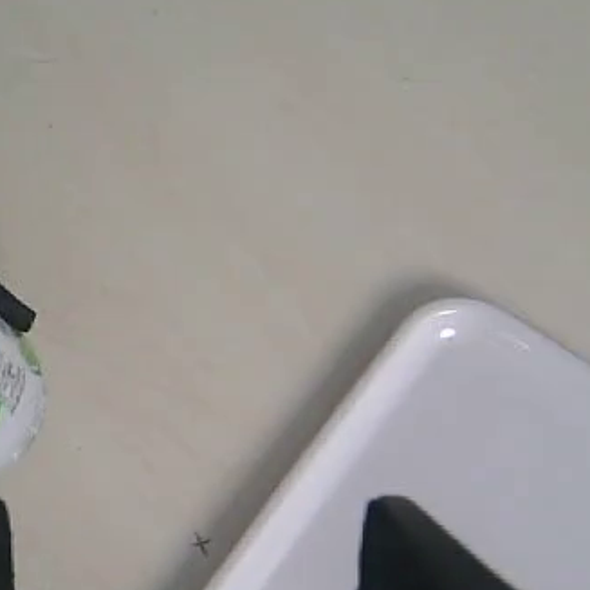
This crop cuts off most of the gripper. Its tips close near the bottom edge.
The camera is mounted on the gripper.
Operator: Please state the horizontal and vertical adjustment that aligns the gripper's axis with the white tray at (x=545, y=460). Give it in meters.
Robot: Right 0.159 meters; down 0.119 meters
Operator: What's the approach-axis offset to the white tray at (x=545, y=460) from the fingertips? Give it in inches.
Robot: Around 9.3 inches
